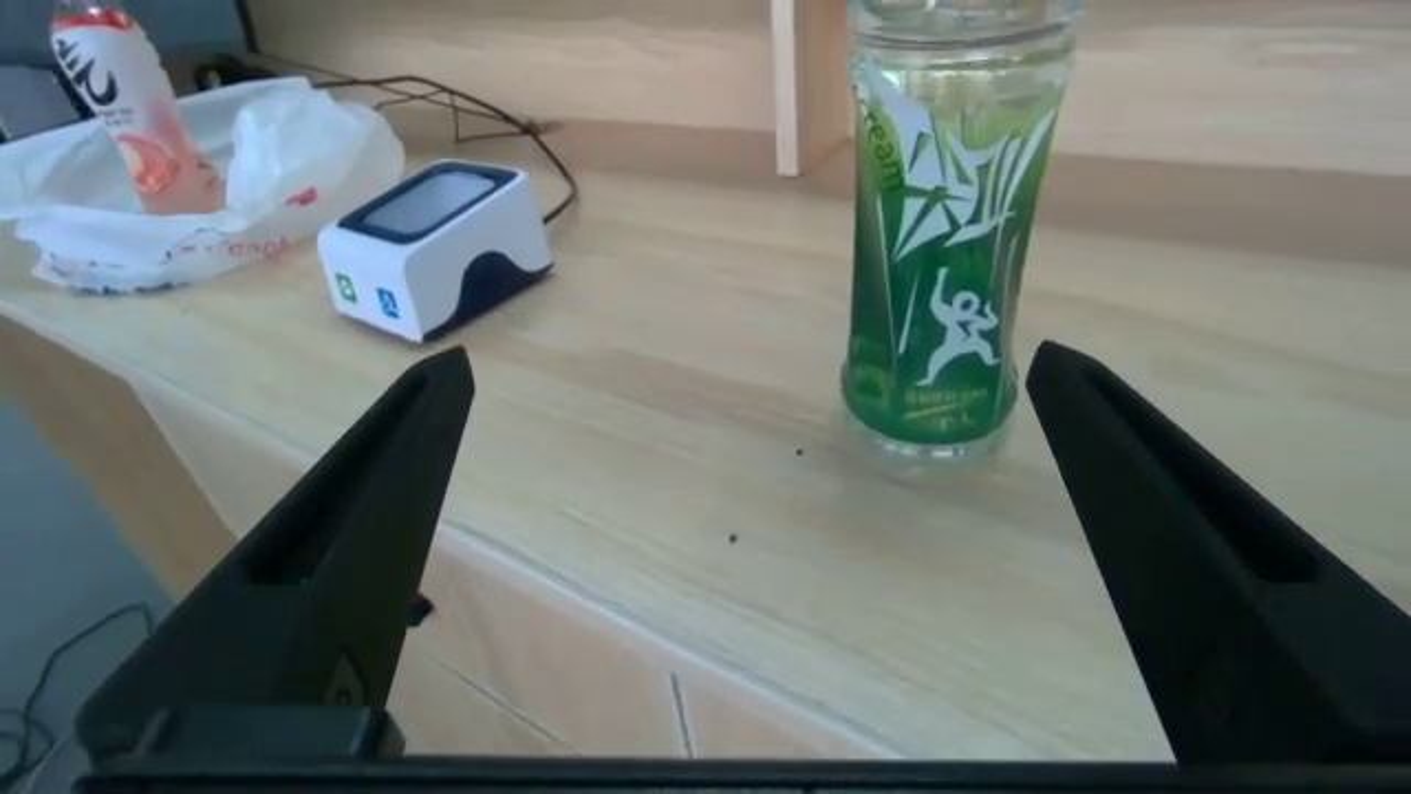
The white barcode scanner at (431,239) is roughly 139 mm across.
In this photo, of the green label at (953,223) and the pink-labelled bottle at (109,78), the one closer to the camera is the green label.
